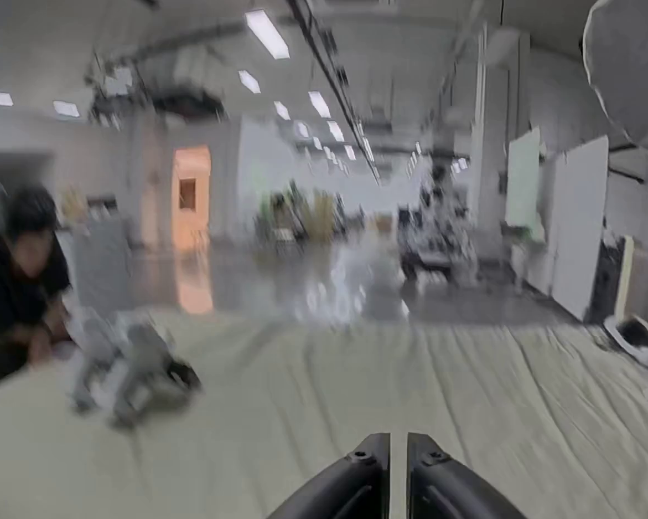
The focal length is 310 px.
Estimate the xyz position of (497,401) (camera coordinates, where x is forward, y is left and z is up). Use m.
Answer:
(0.511, -0.337, -0.282)

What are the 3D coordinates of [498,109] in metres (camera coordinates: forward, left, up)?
(5.034, -3.156, 3.052)

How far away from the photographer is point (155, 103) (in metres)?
5.75

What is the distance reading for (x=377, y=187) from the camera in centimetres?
710.0

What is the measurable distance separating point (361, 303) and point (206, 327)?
91.39 inches

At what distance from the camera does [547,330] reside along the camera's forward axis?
34.39 inches

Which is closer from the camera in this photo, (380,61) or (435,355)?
(435,355)

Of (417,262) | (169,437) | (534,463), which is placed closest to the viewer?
(534,463)

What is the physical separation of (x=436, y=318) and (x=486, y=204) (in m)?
3.69

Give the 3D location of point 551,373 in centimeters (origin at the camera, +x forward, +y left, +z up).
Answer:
(59.6, -55.6, -27.5)

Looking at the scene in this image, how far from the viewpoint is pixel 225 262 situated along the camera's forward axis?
17.717 ft

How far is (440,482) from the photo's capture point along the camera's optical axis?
63mm

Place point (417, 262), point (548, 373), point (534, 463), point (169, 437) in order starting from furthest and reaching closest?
point (417, 262) → point (548, 373) → point (169, 437) → point (534, 463)

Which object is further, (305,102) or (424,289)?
(305,102)

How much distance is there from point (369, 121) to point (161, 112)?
4.79 meters

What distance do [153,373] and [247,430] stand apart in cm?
25.1

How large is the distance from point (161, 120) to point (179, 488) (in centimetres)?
822.2

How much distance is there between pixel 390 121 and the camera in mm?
6996

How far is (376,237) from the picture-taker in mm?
6763

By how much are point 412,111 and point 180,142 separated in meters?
5.50

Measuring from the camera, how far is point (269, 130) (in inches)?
277.55

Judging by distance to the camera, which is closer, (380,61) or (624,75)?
(624,75)

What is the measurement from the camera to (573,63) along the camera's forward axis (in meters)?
4.58
